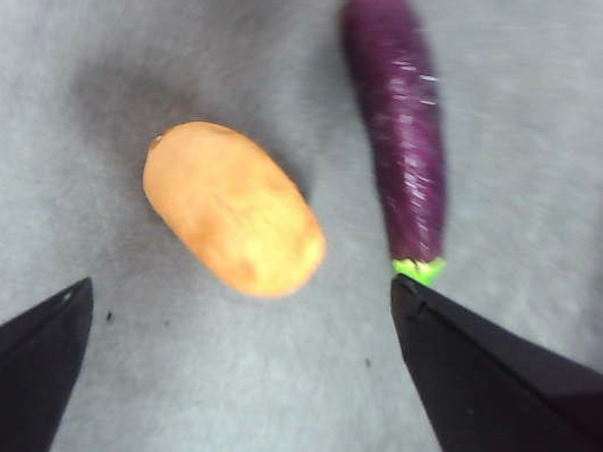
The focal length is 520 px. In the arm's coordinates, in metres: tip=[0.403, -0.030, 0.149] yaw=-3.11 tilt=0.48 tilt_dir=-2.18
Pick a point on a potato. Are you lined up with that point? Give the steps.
Potato: pixel (233, 207)
Spot straight below the gripper: (165, 246)
Error right in the image ≈ 0.021 m
Error up in the image ≈ 0.020 m
Image right, in the arm's axes = (cos(yaw), sin(yaw)) = (cos(-3.11), sin(-3.11)) = (-1.000, -0.032)
Image up, in the arm's axes = (-sin(yaw), cos(yaw)) = (0.032, -1.000)
Move = error right · image right + error up · image up = 0.021 · (-1.000, -0.032) + 0.020 · (0.032, -1.000) = (-0.020, -0.021) m
Target = tip + move = (0.403, -0.030) + (-0.020, -0.021) = (0.383, -0.051) m
Distance to move = √((-0.020)² + (-0.021)²) = 0.029 m
Lined up (within 0.02 m)? 0.029 ≥ 0.02, so no
